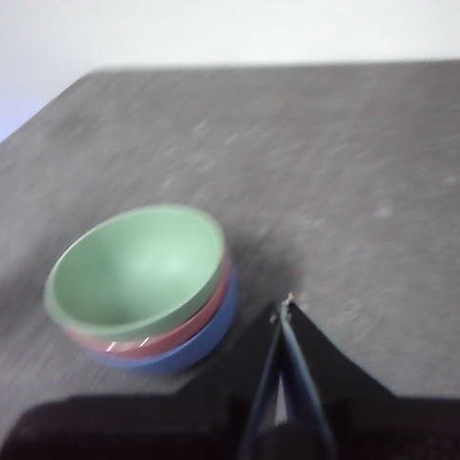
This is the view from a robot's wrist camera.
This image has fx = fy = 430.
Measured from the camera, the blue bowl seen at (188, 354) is 36.9 cm away.
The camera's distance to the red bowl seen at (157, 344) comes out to 34.0 cm.
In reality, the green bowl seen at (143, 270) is 15.0 cm wide.
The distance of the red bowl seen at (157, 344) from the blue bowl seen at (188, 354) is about 3.8 cm.
